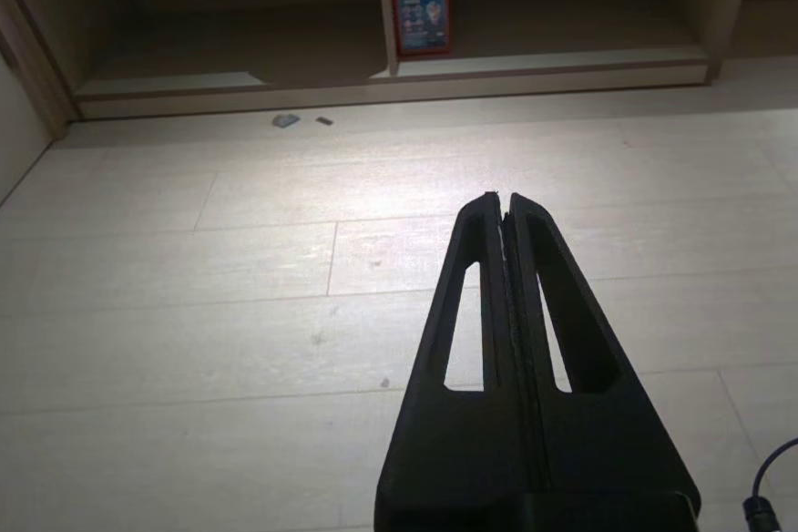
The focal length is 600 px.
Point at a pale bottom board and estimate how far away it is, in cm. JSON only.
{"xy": [686, 75], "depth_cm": 149.6}
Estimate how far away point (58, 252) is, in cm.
113.8
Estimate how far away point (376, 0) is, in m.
1.767
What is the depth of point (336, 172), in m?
1.293
